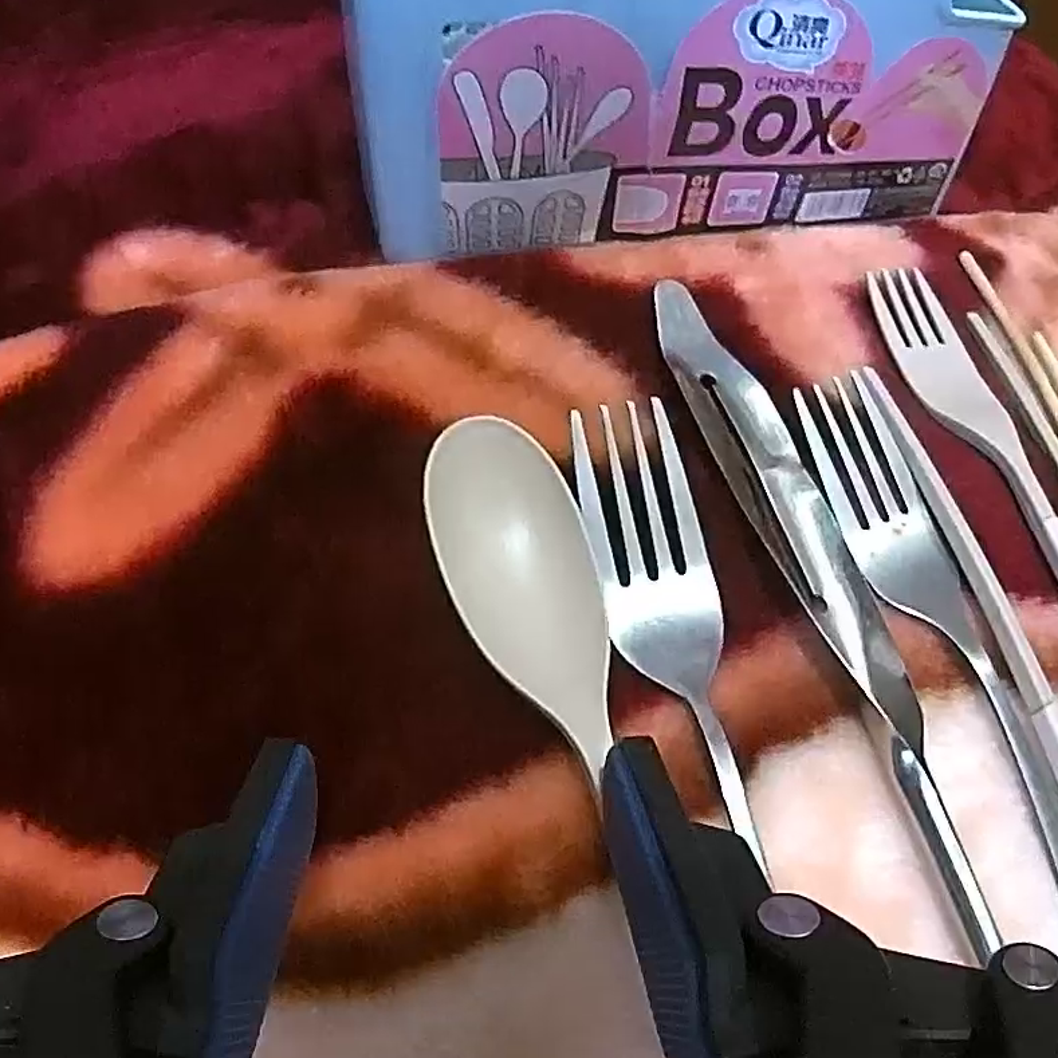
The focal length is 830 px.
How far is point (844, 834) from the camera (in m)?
0.131
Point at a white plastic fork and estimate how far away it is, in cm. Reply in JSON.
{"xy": [928, 353], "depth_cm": 18.5}
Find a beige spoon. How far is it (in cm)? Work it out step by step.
Pixel: (503, 522)
Edges: (463, 621), (596, 584)
Apparent span = sqrt((596 - 463)^2 + (621 - 584)^2) = 138 px
Physical span: about 2.5 cm
Depth = focal length * physical span / apparent span = 830 * 2.5 / 138 = 15.0 cm
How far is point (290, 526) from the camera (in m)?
0.160
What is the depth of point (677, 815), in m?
0.094
